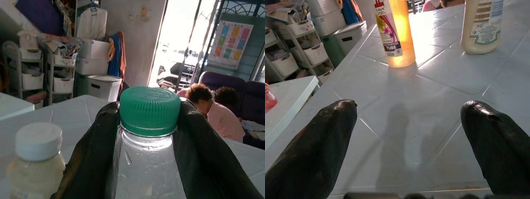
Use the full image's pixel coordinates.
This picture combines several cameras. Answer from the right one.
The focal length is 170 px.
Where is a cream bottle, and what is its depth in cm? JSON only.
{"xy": [482, 25], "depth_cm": 25.0}
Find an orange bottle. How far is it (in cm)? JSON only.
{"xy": [398, 33], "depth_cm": 27.3}
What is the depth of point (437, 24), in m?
0.511
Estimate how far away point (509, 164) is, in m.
0.062
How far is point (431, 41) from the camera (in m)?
0.400
